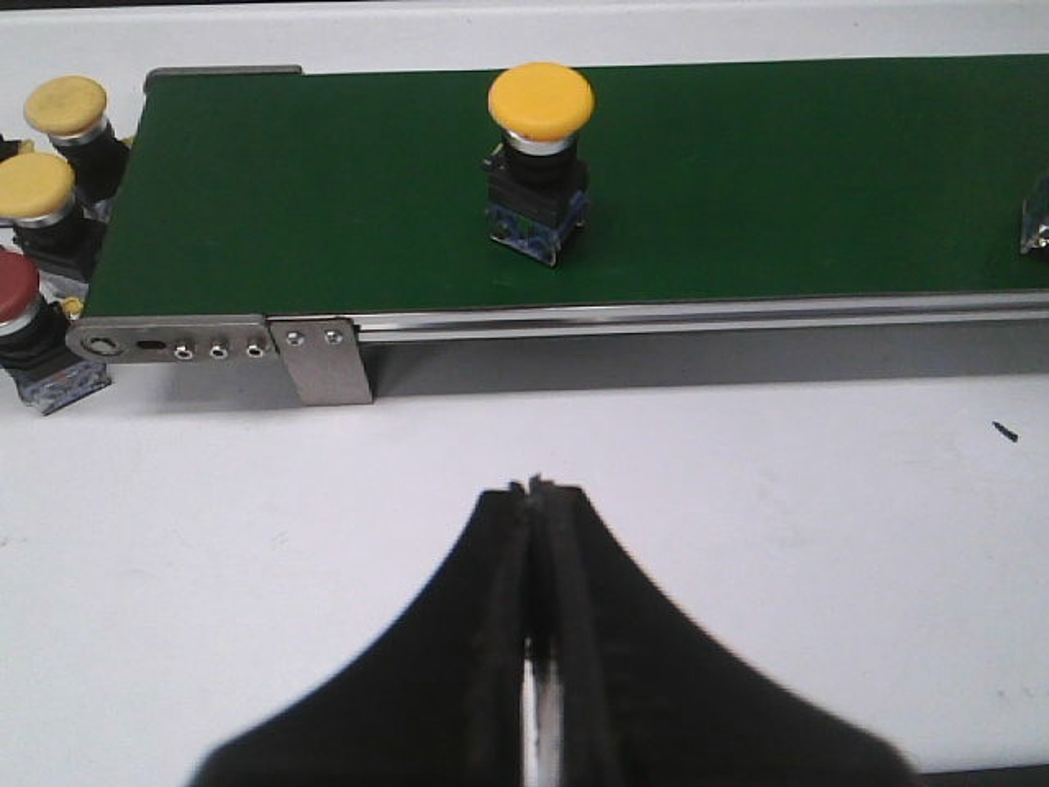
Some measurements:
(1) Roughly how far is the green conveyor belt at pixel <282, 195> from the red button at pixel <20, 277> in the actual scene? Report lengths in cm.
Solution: 11 cm
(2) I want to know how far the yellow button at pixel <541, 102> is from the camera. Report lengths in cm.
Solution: 29 cm
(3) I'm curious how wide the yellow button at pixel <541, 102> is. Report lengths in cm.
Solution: 4 cm
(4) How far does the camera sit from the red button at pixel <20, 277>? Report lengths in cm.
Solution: 33 cm
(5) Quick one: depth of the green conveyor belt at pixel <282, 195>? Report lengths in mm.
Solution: 364 mm
